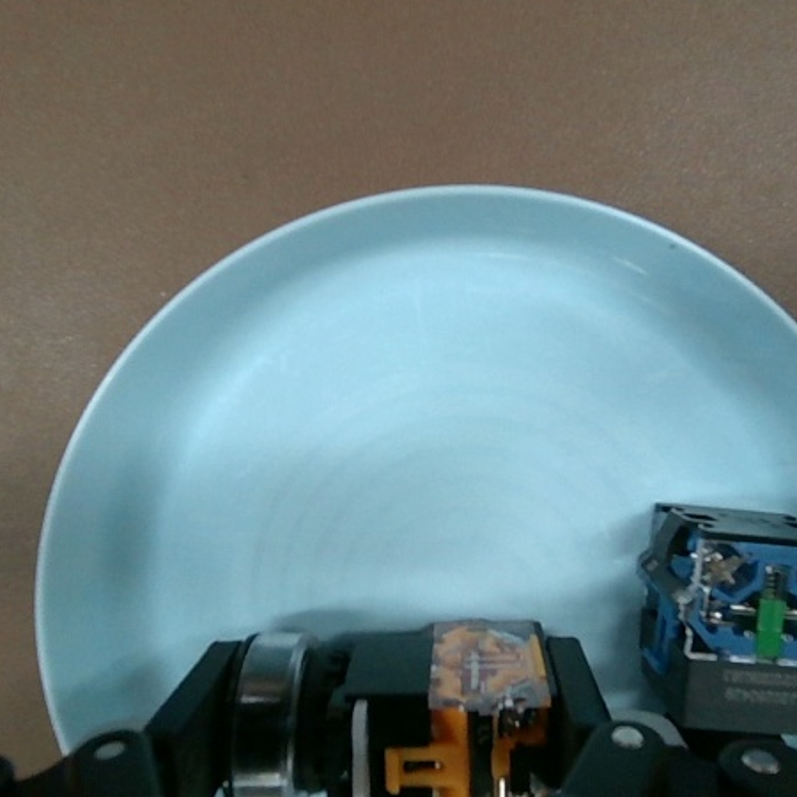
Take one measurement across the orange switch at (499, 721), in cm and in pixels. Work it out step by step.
Physical size ≈ 2.3 cm
Opposite edges: (428, 694), (545, 740)
Apparent size = sqrt((545 - 428)^2 + (740 - 694)^2) = 126 px
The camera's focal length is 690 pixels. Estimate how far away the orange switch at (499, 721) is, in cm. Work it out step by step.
Distance from the camera = focal length * physical size / apparent size = 690 * 2.3 / 126 = 12.6 cm
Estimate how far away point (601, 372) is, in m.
0.155
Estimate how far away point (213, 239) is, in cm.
15.9
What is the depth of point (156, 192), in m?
0.158
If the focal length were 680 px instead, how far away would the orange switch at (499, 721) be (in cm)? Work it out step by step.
Distance from the camera = focal length * physical size / apparent size = 680 * 2.3 / 126 = 12.4 cm
